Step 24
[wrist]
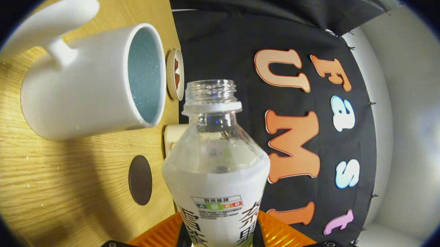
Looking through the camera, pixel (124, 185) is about 22 cm away.
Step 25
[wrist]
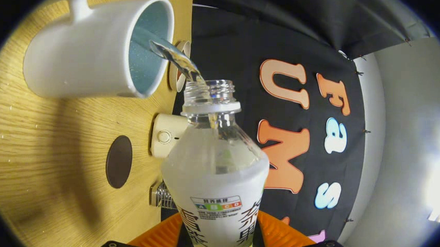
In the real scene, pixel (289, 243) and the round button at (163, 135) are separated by 37 cm, point to point.
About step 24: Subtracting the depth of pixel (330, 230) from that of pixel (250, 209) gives -58 cm.
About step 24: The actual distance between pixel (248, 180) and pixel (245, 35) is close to 96 cm.
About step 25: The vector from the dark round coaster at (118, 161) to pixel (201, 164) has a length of 25 cm.
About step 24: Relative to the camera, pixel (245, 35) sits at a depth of 82 cm.
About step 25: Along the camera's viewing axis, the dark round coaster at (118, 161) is 25 cm out.
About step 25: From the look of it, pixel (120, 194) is 25 cm from the camera.
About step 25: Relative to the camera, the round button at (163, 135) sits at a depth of 39 cm.
